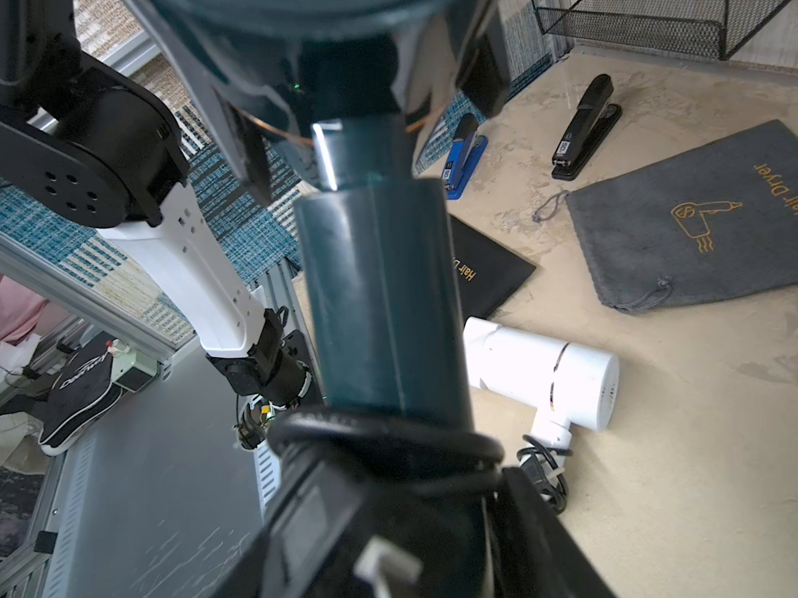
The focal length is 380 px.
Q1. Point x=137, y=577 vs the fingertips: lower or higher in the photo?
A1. lower

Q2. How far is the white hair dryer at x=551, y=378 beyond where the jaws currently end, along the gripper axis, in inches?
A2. 8.4 in

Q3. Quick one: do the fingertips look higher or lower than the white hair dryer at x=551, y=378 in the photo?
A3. lower

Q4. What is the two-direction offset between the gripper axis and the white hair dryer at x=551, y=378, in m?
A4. 0.125 m right, 0.146 m down

